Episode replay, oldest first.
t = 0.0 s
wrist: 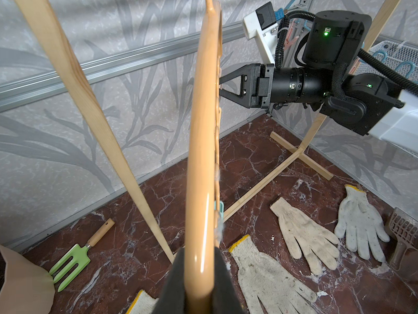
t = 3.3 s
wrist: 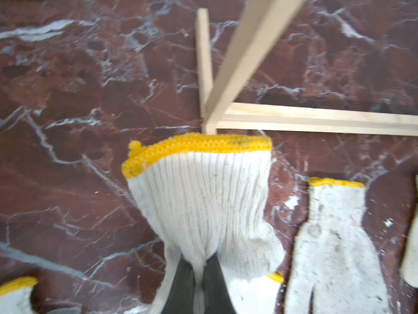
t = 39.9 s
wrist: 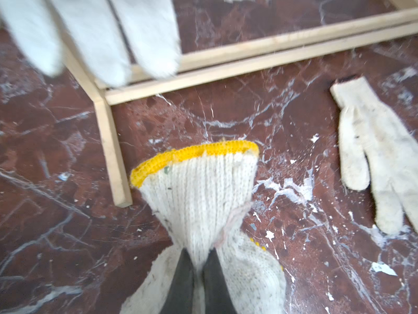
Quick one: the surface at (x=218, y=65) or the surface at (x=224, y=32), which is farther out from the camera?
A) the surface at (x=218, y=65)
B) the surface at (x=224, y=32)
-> B
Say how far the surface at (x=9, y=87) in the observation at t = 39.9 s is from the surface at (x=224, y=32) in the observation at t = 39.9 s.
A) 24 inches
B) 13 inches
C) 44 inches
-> B
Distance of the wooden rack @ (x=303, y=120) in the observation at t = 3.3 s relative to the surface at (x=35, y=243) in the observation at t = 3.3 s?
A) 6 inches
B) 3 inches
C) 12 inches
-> C
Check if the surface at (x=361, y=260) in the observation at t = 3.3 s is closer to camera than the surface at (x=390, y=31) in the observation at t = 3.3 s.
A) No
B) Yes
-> B
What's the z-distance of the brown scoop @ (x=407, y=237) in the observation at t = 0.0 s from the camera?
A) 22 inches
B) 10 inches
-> A
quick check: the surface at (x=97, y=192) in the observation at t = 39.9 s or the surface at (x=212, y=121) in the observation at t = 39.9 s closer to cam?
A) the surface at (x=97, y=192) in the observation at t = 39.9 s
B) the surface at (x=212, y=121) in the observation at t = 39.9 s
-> A
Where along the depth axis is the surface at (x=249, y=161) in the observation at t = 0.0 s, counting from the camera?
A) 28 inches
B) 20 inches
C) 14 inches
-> A
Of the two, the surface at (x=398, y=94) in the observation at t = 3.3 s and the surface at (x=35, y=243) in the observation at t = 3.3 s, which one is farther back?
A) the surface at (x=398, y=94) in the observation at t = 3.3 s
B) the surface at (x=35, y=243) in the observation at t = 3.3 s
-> A
